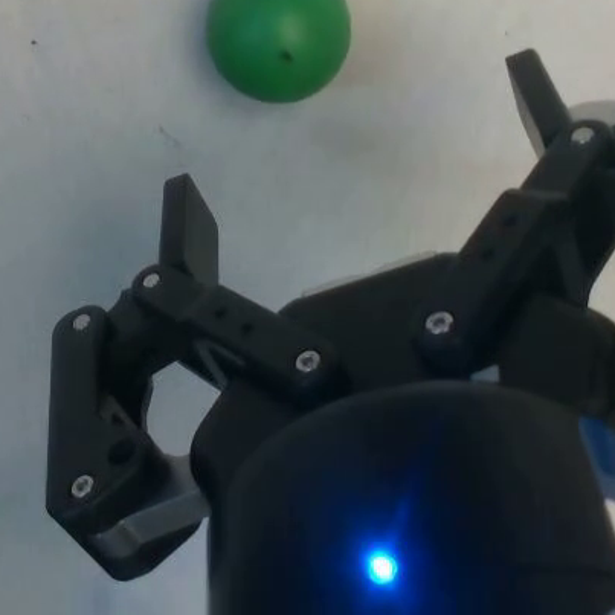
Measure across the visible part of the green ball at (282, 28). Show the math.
True span ≈ 4.3 cm
Opposite edges: (206, 28), (350, 28)
Span in pixels = 350 − 206 = 144 px
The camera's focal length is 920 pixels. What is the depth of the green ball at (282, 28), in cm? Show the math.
Distance = focal length × true span / span in pixels = 920 × 4.3 / 144 = 27.5 cm
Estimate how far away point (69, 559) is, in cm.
48.2
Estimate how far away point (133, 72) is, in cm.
31.6
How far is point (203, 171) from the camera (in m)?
0.339
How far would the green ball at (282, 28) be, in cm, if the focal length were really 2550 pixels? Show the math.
Distance = focal length × true span / span in pixels = 2550 × 4.3 / 144 = 76.1 cm
